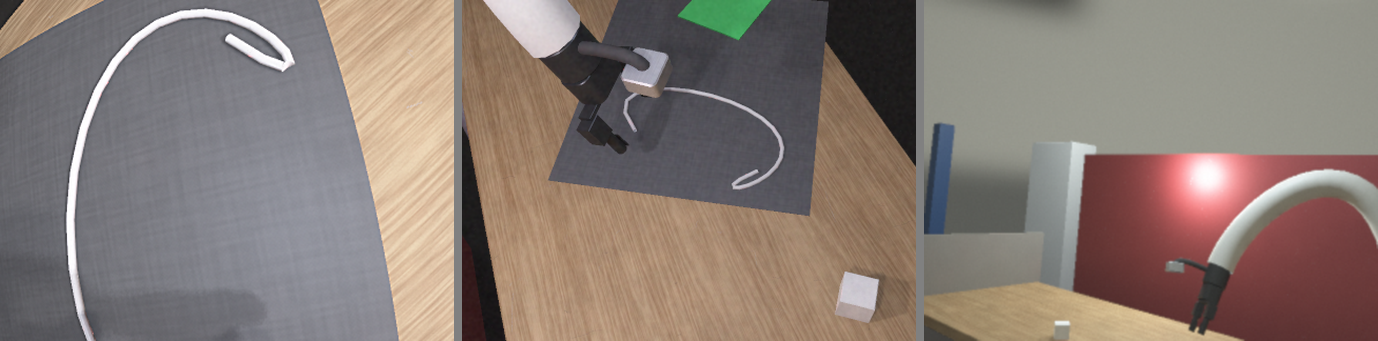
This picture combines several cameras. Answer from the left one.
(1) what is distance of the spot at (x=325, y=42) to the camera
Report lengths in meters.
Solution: ~0.190 m
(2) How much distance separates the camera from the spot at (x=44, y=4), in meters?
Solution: ~0.264 m
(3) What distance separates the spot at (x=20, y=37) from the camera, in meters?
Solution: ~0.266 m
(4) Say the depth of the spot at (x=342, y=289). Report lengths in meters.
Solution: ~0.169 m
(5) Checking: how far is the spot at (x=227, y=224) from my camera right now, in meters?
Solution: ~0.191 m
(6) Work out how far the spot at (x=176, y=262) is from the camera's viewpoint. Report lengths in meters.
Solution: ~0.196 m
